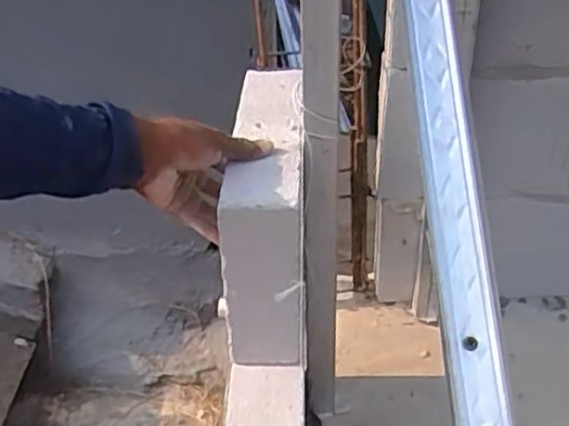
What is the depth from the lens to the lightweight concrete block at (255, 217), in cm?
76.2
